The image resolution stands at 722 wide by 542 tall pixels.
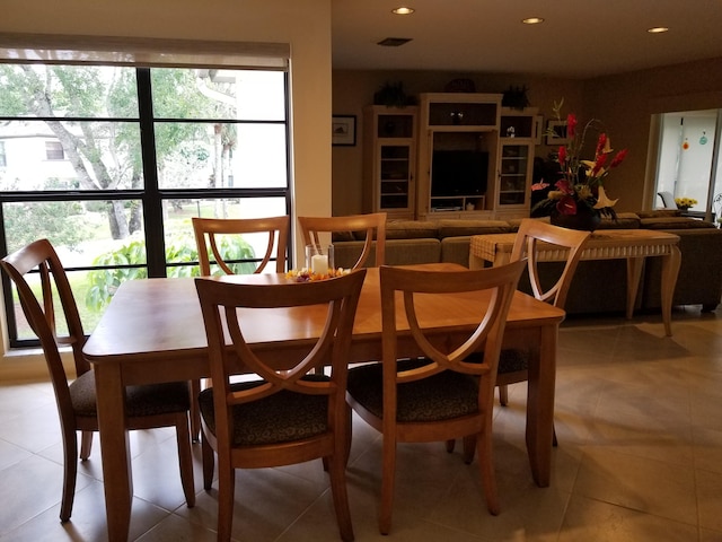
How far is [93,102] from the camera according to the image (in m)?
3.24

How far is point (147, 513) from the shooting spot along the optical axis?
1.97 meters

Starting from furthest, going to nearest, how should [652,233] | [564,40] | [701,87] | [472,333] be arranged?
[701,87]
[564,40]
[652,233]
[472,333]

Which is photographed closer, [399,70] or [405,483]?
[405,483]

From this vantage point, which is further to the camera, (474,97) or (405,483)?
(474,97)

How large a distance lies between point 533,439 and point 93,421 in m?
1.59

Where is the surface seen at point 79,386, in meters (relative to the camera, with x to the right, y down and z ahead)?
(-1.01, 0.41, 1.97)

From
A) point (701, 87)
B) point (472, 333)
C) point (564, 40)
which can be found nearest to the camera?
point (472, 333)

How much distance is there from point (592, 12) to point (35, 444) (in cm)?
430

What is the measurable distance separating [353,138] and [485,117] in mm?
1708

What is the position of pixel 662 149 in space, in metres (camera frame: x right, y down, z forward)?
(3.83, -1.54, 7.01)

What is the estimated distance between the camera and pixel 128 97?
3.27 metres

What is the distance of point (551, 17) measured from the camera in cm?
406

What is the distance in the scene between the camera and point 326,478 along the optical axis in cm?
219

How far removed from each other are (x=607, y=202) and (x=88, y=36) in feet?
10.1

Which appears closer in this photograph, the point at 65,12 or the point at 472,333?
the point at 472,333

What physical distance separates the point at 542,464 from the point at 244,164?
8.15 feet

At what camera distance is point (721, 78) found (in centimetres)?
573

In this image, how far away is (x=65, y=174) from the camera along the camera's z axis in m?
3.28

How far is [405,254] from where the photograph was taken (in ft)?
11.9

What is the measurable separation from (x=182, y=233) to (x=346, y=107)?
3917 millimetres

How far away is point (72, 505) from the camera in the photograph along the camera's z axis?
1974 millimetres

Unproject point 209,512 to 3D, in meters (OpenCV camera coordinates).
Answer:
(-0.54, 0.86, 1.98)
